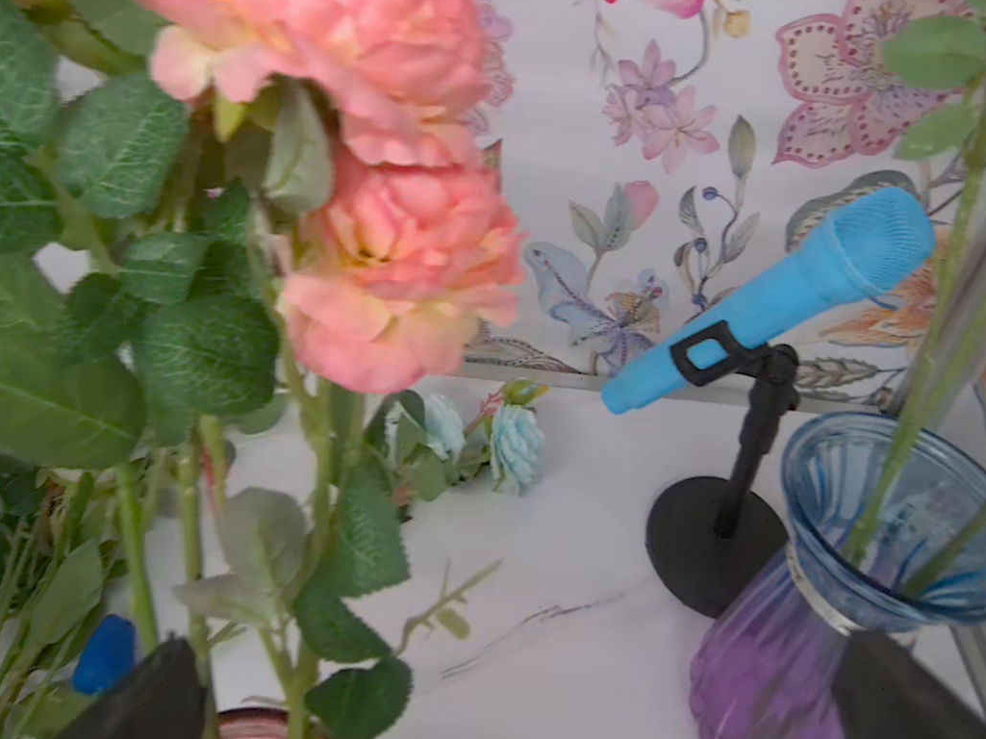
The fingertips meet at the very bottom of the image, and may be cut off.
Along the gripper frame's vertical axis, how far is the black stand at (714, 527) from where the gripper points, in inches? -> down by 10.7 inches
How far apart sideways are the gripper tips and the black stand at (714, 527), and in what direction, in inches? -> right by 5.9 inches
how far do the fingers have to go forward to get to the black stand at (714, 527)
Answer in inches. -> 12.6 inches
